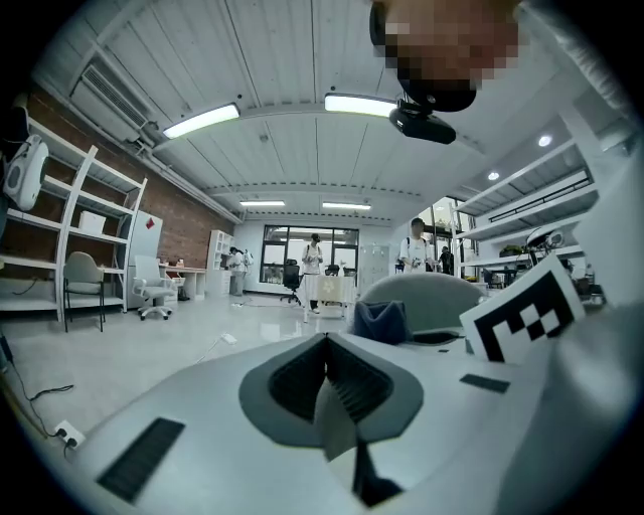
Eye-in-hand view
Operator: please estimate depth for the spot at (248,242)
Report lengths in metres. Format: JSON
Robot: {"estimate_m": 4.98}
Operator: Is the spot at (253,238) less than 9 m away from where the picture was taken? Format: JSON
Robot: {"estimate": true}
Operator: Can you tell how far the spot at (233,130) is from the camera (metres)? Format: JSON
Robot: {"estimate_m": 1.76}
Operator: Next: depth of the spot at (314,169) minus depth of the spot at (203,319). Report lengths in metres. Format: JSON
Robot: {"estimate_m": 0.99}
